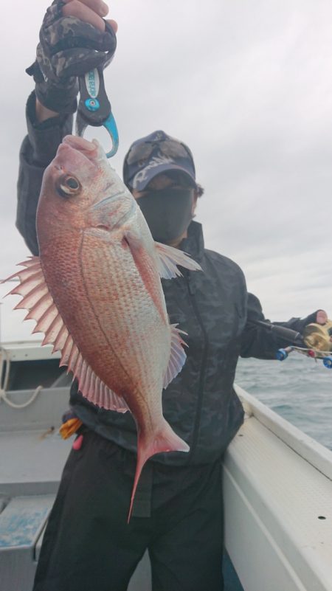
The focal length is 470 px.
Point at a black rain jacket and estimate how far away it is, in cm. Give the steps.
Location: (190, 309)
Endpoints: (28, 102), (237, 427)
Span in the image = √((237 - 28)² + (427 - 102)²) = 386 px
Actual span ≈ 91.4 cm
Distance from the camera = focal length · actual span / span in the image = 470 · 91.4 / 386 = 111.3 cm
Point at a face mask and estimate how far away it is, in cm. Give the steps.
Location: (167, 212)
Endpoints: (156, 240), (178, 189)
Span in the image = √((178 - 156)² + (240 - 189)²) = 56 px
Actual span ≈ 13.7 cm
Distance from the camera = focal length · actual span / span in the image = 470 · 13.7 / 56 = 115.0 cm
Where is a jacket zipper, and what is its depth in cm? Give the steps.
Location: (201, 371)
Endpoints: (188, 274), (188, 462)
Span in the image = 462 - 274 = 188 px
Actual span ≈ 46.1 cm
Distance from the camera = focal length · actual span / span in the image = 470 · 46.1 / 188 = 115.2 cm
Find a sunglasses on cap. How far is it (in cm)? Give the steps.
Location: (161, 147)
Endpoints: (128, 153), (188, 148)
Span in the image = √((188 - 128)² + (153 - 148)²) = 60 px
Actual span ≈ 15.8 cm
Distance from the camera = focal length · actual span / span in the image = 470 · 15.8 / 60 = 123.8 cm
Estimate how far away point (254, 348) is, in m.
1.341
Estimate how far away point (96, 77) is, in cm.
86.6
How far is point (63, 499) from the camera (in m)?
1.070
